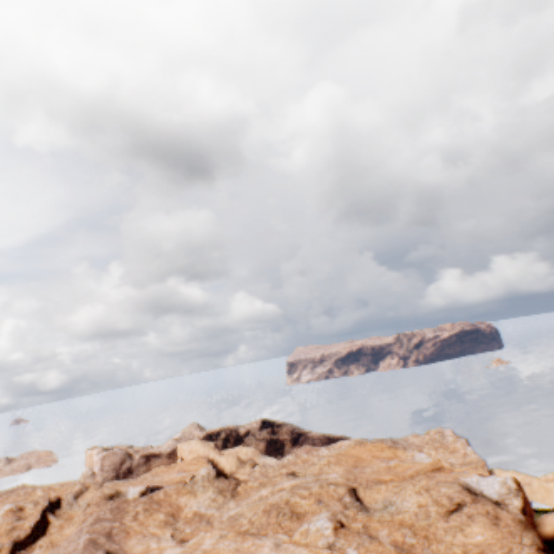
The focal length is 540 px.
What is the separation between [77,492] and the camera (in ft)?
222

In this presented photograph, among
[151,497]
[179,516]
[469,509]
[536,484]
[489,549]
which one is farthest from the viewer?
[536,484]

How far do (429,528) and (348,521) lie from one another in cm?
597

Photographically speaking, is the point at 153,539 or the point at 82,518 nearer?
the point at 153,539

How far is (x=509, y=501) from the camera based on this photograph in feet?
140

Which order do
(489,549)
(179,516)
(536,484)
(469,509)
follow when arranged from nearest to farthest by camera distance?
(489,549), (469,509), (179,516), (536,484)

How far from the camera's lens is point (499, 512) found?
1604 inches

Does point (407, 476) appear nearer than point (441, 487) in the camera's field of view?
No

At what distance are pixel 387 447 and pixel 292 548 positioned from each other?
85.1ft

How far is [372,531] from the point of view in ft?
131

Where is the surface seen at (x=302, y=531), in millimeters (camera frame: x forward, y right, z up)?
(39758, 1549, -19370)

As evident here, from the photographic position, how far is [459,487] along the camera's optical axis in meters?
43.5

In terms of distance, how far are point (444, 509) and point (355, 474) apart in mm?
14116

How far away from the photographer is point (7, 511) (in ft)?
201

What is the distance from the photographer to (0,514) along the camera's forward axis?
2403 inches

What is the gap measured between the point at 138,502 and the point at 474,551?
1321 inches

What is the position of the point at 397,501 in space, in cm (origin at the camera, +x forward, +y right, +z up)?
(4511, 950, -1901)

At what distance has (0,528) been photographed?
188 feet

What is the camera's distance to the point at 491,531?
39027 millimetres

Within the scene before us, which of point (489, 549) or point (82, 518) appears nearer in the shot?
point (489, 549)

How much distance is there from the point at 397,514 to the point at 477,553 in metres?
7.22

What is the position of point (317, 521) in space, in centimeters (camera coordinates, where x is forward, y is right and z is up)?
(3998, 266, -1866)

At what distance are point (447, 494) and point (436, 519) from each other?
2187 mm
